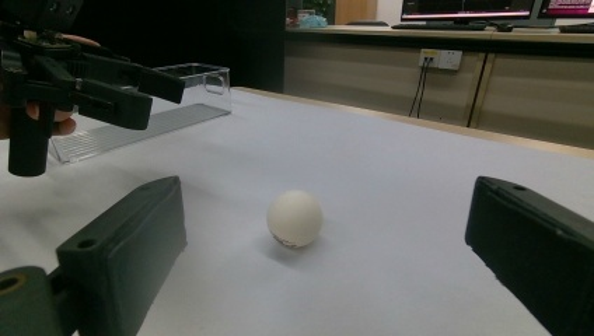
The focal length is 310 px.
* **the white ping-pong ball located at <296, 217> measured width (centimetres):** 3.7
